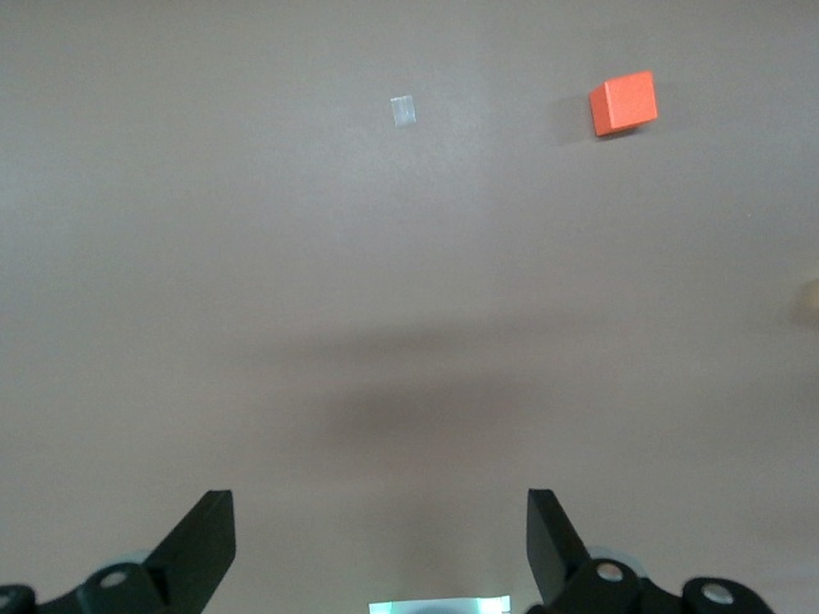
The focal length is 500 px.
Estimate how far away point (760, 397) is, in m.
0.622
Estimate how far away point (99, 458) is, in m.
0.639
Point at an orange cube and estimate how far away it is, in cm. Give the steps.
Pixel: (623, 104)
Edges: (617, 77), (630, 128)
Apparent size = √((630 - 617)² + (128 - 77)²) = 53 px
Real size ≈ 5.3 cm
Distance = focal length × real size / apparent size = 500 × 5.3 / 53 = 50.0 cm
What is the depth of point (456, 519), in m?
0.653
